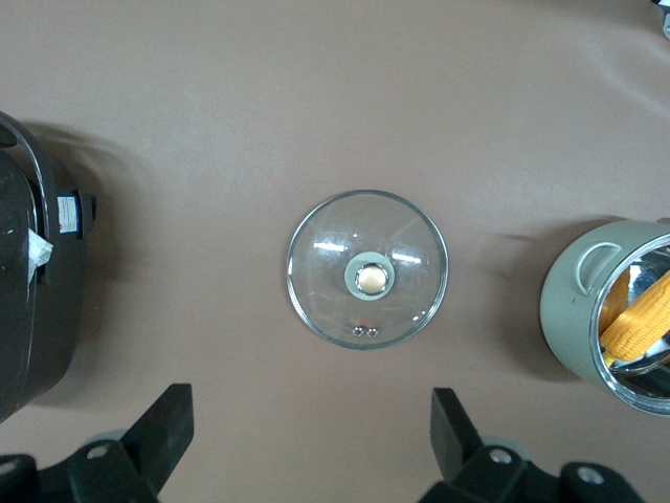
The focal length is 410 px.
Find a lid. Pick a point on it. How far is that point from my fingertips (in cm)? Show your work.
Where the fingertips would meet: pixel (312, 409), depth ≈ 16.4 cm
Lid: pixel (366, 315), depth ≈ 61.5 cm
Ahead = object depth - fingertip depth = 61.5 - 16.4 = 45.1 cm
Right of the fingertips ≈ 5.4 cm
Down from the fingertips ≈ 2.8 cm
Total distance = √(ahead² + right² + down²) = √(45.1² + 5.4² + 2.8²) = 45.5 cm
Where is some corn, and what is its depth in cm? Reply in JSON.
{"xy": [641, 315], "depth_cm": 53.7}
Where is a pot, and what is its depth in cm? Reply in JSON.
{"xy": [571, 315], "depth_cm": 53.0}
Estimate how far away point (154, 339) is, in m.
0.611
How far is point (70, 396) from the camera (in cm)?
61.7
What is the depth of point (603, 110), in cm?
59.3
